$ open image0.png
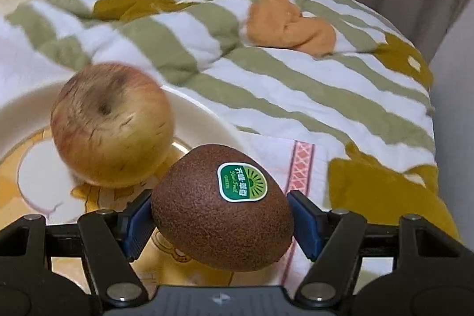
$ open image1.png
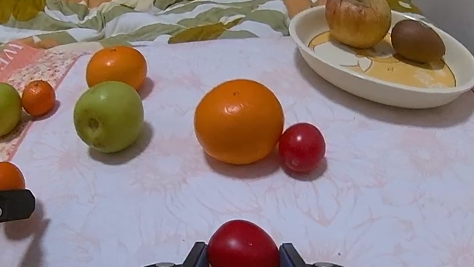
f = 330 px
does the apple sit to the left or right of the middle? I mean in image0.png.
left

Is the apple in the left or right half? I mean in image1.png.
left

